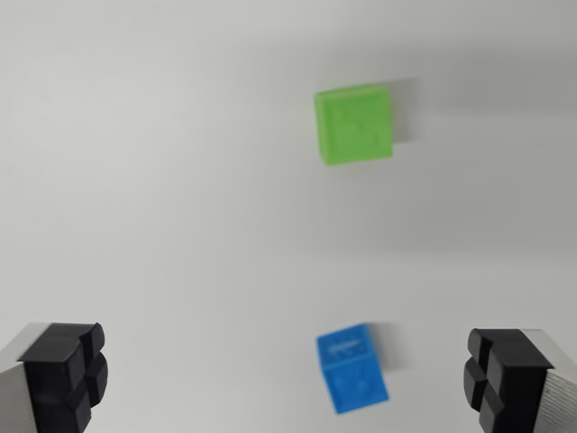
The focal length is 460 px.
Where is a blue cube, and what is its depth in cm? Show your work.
Position in the image: (352, 368)
Edge pixels: (340, 330), (363, 407)
Apparent span = sqrt((363 - 340)**2 + (407 - 330)**2) = 80 px
Actual span ~ 7.4 cm
Distance from the camera = focal length * actual span / apparent span = 460 * 7.4 / 80 = 42.5 cm
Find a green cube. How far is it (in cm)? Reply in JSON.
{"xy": [354, 124], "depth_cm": 36.1}
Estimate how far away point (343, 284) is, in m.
0.454
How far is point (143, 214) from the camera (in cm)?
42.7
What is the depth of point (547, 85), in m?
0.404
